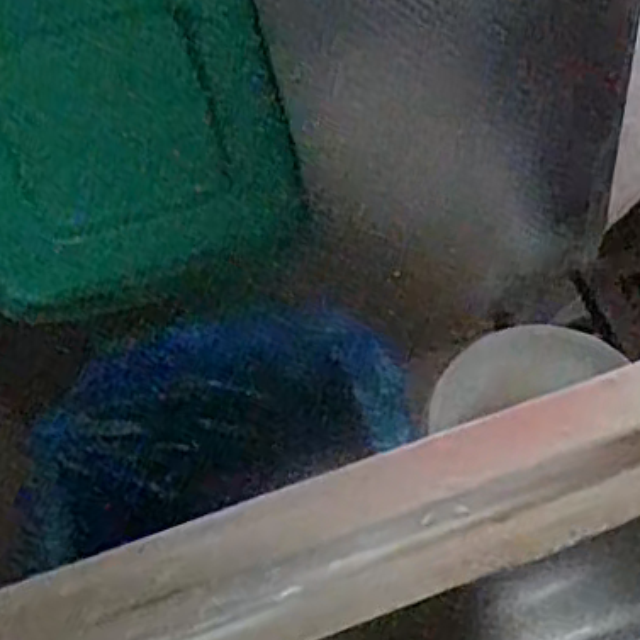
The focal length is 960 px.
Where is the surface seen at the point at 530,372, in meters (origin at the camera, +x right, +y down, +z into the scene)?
(0.258, 0.064, 1.160)

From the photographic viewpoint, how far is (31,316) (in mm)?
940

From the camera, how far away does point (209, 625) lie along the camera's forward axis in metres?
0.47

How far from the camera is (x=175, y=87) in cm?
87.8

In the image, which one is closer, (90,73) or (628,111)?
(90,73)

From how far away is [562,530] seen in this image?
0.47 metres

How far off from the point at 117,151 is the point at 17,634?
1.744 ft

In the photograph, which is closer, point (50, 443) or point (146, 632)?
point (146, 632)

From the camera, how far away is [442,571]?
46.9cm

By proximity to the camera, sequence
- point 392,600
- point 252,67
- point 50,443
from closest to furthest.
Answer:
point 392,600
point 252,67
point 50,443

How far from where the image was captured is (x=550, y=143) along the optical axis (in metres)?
1.34

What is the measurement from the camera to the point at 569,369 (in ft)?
3.82

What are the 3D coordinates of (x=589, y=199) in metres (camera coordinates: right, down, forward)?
(0.403, -0.180, 1.407)

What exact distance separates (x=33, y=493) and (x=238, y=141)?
38.9 centimetres

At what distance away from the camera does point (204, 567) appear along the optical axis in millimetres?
491

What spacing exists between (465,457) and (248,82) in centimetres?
48.3

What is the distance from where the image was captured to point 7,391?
95.0 centimetres

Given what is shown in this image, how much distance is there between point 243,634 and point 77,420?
537 mm

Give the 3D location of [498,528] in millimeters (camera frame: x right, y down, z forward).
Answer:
(90, 106, 480)

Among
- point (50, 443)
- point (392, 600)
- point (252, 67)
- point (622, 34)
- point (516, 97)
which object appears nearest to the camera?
point (392, 600)

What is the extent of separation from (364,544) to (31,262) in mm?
559

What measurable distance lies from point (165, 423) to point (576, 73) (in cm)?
69.3

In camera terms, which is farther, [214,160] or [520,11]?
[520,11]
